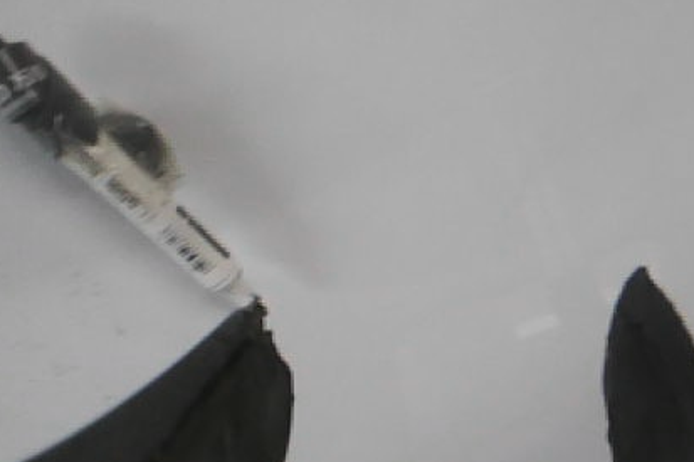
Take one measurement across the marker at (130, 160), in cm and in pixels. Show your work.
True size ~ 3.0 cm
Edges: (101, 194), (157, 129)
Size in the image = sqrt((157 - 101)**2 + (194 - 129)**2) = 86 px
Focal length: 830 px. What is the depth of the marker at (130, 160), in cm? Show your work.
Distance = focal length * true size / size in the image = 830 * 3.0 / 86 = 29.0 cm
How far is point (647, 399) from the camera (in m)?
0.098
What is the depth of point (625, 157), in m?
0.356
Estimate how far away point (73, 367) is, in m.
0.323
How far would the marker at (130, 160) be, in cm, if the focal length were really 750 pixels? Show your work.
Distance = focal length * true size / size in the image = 750 * 3.0 / 86 = 26.2 cm
